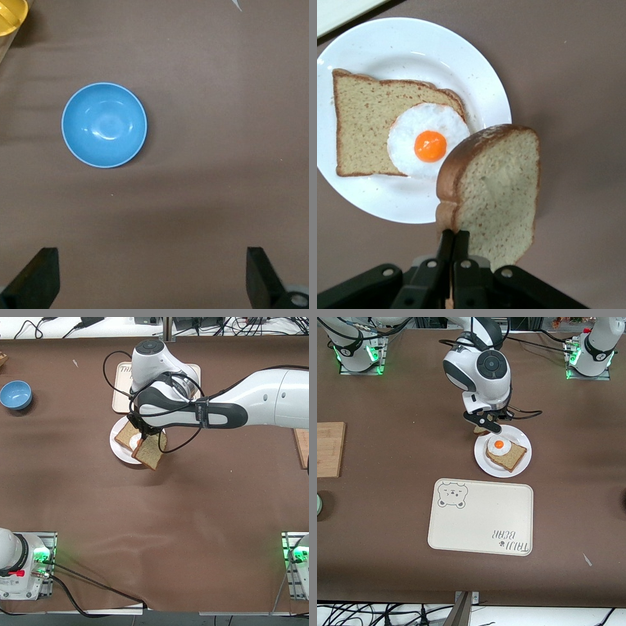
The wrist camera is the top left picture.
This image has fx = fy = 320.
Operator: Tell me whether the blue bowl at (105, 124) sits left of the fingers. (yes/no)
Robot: Yes.
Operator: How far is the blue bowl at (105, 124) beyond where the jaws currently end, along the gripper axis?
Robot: Approximately 37.7 centimetres.
